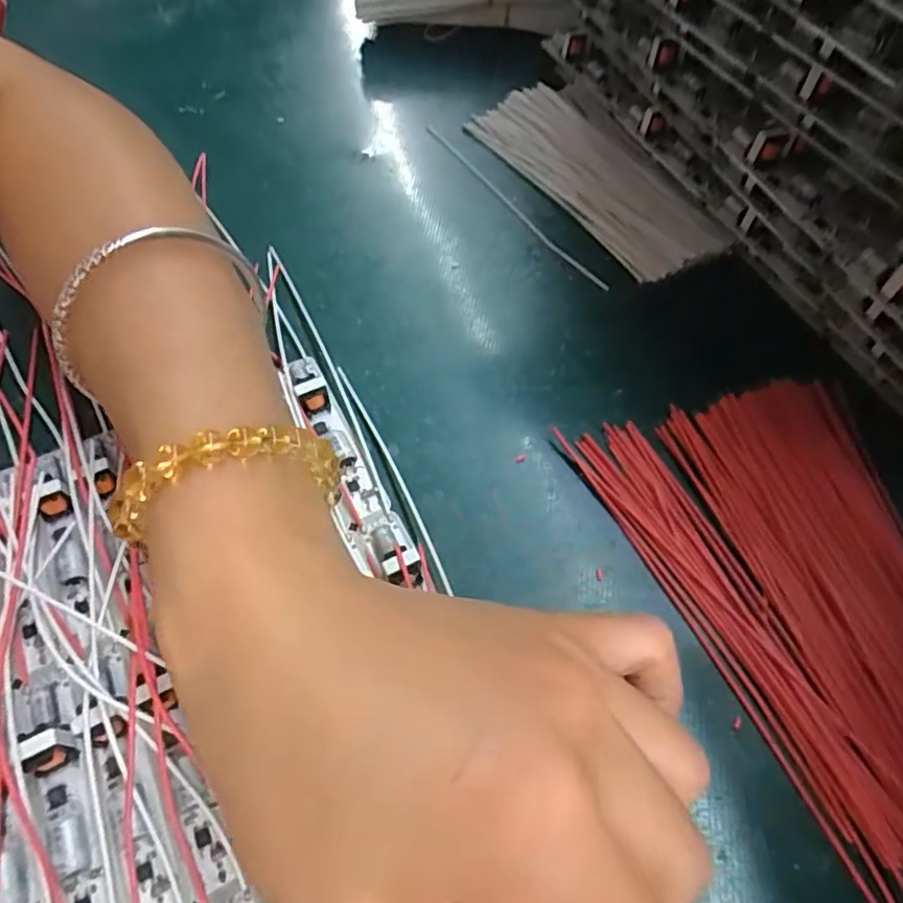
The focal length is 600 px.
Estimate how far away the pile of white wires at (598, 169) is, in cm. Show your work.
Opposite edges: (510, 92), (702, 259)
True span ≈ 12.0 cm
Apparent span = √((702 − 510)² + (259 − 92)²) = 254 px
Distance = focal length × true span ÷ apparent span = 600 × 12.0 ÷ 254 = 28.3 cm
